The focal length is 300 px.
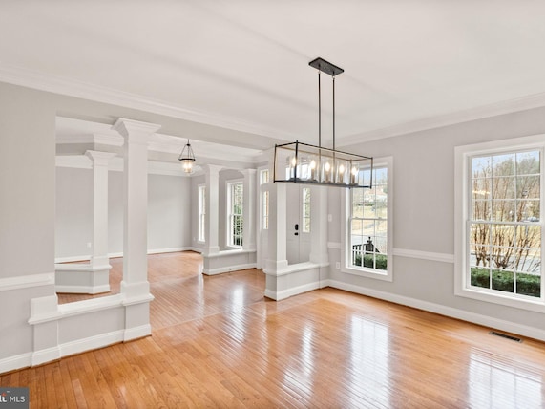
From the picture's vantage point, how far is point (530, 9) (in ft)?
6.43

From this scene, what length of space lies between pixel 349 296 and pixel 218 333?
245 centimetres

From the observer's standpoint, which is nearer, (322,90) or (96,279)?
(322,90)

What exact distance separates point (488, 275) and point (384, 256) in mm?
1444

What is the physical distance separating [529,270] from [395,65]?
2972mm

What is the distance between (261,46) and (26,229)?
271cm

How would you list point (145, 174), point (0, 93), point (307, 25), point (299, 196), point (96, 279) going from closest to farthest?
point (307, 25) < point (0, 93) < point (145, 174) < point (96, 279) < point (299, 196)

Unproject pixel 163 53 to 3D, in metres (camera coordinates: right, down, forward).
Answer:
(-0.91, -1.25, 2.49)

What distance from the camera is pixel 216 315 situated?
4.22m

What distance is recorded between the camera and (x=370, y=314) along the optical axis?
4.24m

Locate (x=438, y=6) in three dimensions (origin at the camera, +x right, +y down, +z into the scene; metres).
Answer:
(1.06, -1.26, 1.93)

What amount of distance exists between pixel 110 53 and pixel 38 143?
119cm

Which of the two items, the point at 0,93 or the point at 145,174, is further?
the point at 145,174

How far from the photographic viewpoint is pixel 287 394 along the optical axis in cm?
245

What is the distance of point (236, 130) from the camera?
14.3 ft

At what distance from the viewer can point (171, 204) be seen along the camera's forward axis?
10.1m

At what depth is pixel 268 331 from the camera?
3699mm

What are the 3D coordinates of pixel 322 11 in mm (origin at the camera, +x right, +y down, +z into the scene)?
(322, -1253, 1960)

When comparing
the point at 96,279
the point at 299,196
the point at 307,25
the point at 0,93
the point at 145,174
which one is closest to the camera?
the point at 307,25

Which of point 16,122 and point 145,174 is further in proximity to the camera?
point 145,174

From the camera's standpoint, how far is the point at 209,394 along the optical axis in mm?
2440

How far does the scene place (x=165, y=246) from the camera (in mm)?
9925

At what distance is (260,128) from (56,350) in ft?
12.0
